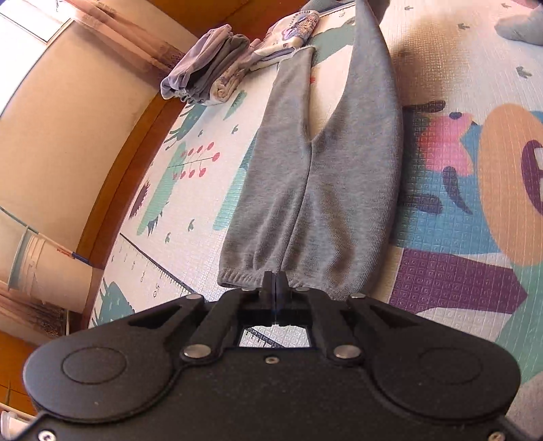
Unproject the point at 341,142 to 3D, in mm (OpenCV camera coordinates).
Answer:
(83, -93, 290)

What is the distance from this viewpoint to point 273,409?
0.04 metres

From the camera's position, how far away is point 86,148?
118.6cm

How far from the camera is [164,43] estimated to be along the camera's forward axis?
1236 millimetres

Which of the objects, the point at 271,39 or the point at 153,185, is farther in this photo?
the point at 153,185

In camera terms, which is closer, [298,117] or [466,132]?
[466,132]

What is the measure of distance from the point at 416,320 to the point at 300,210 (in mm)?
222

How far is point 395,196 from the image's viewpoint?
220mm

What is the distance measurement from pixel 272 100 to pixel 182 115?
640 mm

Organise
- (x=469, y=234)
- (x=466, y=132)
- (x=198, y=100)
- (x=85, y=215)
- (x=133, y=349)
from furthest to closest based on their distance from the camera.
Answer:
(x=85, y=215) → (x=198, y=100) → (x=466, y=132) → (x=469, y=234) → (x=133, y=349)

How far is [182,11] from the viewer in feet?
4.13

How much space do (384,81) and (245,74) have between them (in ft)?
1.73

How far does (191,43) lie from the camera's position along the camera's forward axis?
1505mm

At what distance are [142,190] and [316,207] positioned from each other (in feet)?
2.55

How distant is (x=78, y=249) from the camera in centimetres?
120.4

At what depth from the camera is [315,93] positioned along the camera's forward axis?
39.1 centimetres

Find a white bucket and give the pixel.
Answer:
(44,271)

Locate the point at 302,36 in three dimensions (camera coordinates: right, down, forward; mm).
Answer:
(72, -444, 498)
